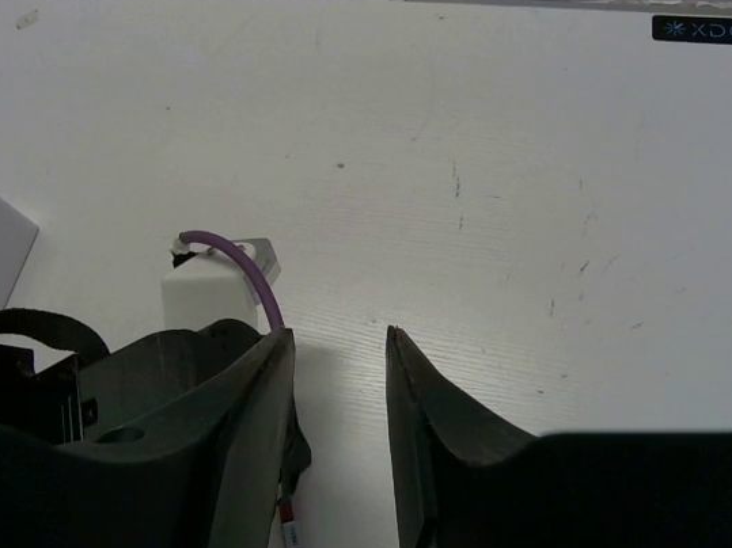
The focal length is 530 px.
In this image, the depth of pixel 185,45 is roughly 24 in.
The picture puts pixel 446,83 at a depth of 21 in.
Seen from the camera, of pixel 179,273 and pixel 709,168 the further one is pixel 709,168.
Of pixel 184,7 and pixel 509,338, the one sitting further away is pixel 184,7.
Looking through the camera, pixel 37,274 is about 20 in away.
